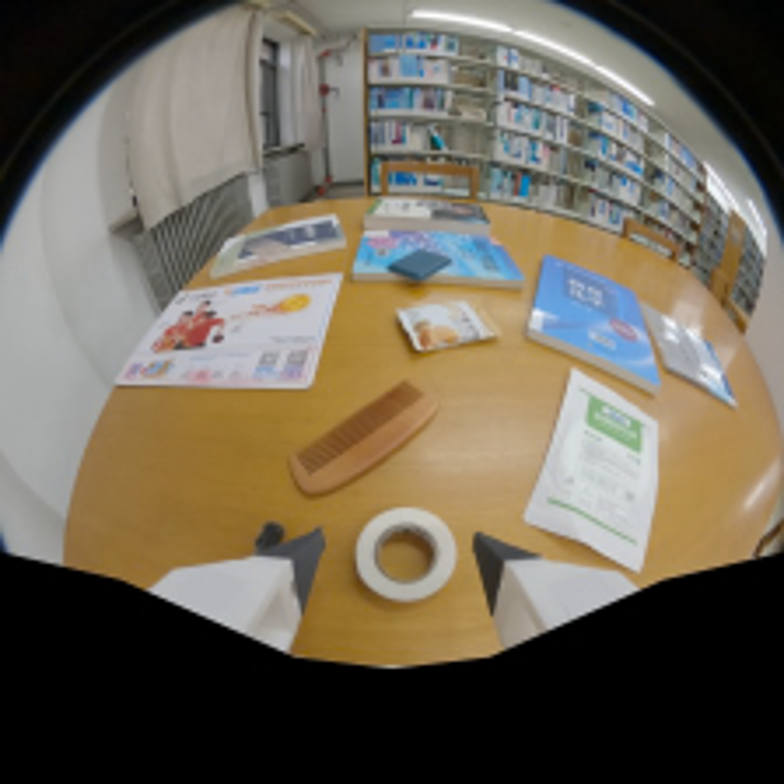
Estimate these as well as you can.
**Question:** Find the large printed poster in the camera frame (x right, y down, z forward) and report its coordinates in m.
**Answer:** (-0.206, -0.082, 0.352)

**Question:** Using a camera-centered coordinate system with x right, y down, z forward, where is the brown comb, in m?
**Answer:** (-0.024, 0.037, 0.246)

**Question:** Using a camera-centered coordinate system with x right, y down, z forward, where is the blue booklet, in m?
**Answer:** (0.282, -0.104, 0.353)

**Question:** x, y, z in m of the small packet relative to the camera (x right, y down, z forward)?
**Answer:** (0.061, -0.079, 0.335)

